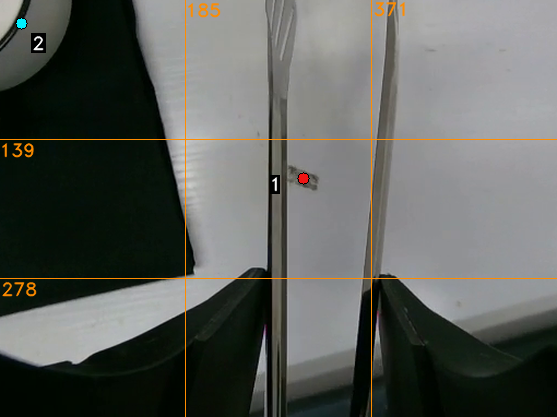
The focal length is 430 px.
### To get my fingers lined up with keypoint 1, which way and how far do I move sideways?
0.016 m left to line up with keypoint 1.

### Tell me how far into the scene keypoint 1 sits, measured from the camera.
Somewhere near 0.259 m.

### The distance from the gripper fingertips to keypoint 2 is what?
Something like 0.158 m.

